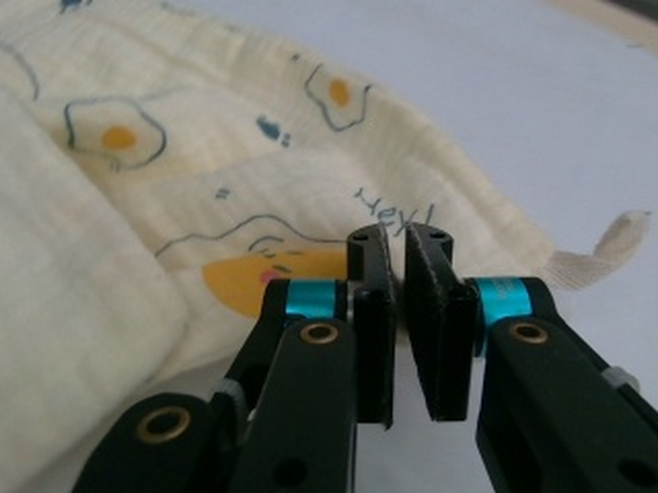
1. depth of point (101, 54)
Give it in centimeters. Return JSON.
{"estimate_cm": 17.6}
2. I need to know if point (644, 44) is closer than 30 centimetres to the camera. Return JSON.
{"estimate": true}
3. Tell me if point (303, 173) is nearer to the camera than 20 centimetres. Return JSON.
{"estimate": true}
